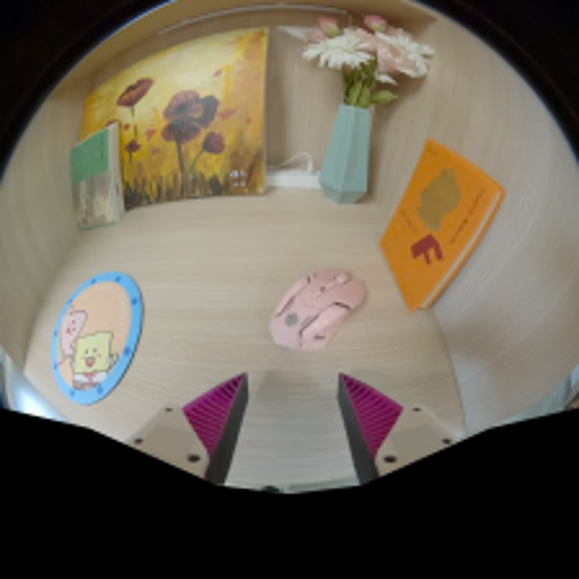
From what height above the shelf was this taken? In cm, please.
It's 21.4 cm up.
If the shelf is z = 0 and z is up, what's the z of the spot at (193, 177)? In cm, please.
It's 5.3 cm up.
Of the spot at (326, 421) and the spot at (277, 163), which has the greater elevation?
The spot at (277, 163) is higher.
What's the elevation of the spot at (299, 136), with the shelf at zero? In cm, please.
It's 10.5 cm up.
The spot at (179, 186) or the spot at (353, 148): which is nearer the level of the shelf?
It's the spot at (179, 186).
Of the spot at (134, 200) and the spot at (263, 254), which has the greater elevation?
It's the spot at (134, 200).
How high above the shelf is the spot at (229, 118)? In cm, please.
Its height is 16.5 cm.
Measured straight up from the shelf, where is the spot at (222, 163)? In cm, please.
It's 7.4 cm up.
